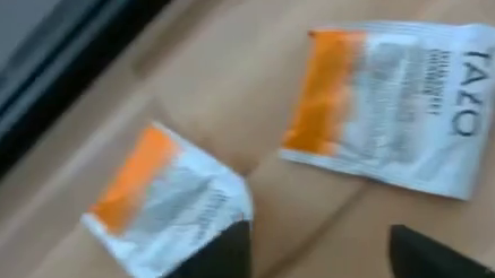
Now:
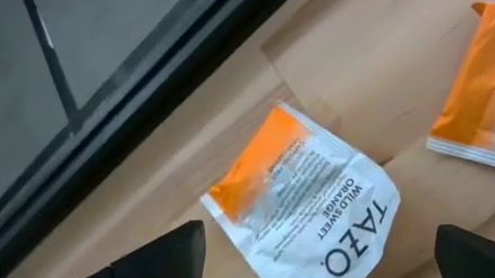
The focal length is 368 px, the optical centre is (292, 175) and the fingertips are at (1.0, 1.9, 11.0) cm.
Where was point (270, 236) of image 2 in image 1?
[151, 248]
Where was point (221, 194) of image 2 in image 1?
[102, 213]
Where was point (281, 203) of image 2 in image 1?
[159, 217]
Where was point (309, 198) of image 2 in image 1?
[184, 210]
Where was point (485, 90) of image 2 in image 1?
[322, 107]
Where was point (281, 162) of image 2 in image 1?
[156, 178]
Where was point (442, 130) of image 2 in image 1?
[291, 141]
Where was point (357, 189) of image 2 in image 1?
[224, 198]
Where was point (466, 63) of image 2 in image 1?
[306, 83]
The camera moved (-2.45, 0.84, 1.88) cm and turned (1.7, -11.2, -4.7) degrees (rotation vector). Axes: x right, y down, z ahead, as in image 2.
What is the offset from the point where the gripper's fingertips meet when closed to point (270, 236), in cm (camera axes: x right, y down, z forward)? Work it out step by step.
Same point in image 1: (151, 248)
Lens distortion: small
With the camera's turn undone = (151, 248) rotated by (-1.7, 11.2, 4.7) degrees = (222, 247)
Shift in x = 222 − 270 = -48 px
Pixels from centre = 222 − 292 = -70 px
Depth = (focal length × move right − pixels from centre × move ahead) / shift = (368 × (-2.45) − (-70) × 1.88) / (-48) = (-901.6 − (-131.6)) / (-48) = -770 / (-48) = 16.0 cm
Right of the camera = (x − centre x) × depth / focal length = (270 − 292) × 16.0 / 368 = -1.0 cm
Down from the camera = (y − centre y) × depth / focal length = (236 − 175) × 16.0 / 368 = 2.7 cm
From the fingertips = (right, down, depth) − fingertips = (-1.0, 2.7, 16.0) − (1.0, 1.9, 11.0) = (-2.0, 0.8, 5.0) cm
Is that point where the fingertips would close? no
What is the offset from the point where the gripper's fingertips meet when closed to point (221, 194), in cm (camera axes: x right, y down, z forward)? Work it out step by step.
Same point in image 1: (102, 213)
Lens distortion: small
With the camera's turn undone = (102, 213) rotated by (-1.7, 11.2, 4.7) degrees = (183, 209)
Shift in x = 183 − 221 = -38 px
Pixels from centre = 183 − 292 = -109 px
Depth = (focal length × move right − pixels from centre × move ahead) / shift = (368 × (-2.45) − (-109) × 1.88) / (-38) = (-901.6 − (-204.92)) / (-38) = -696.68 / (-38) = 18.3 cm
Right of the camera = (x − centre x) × depth / focal length = (221 − 292) × 18.3 / 368 = -3.5 cm
Down from the camera = (y − centre y) × depth / focal length = (194 − 175) × 18.3 / 368 = 0.9 cm
From the fingertips = (right, down, depth) − fingertips = (-3.5, 0.9, 18.3) − (1.0, 1.9, 11.0) = (-4.5, -1.0, 7.3) cm
Is that point where the fingertips would close? no
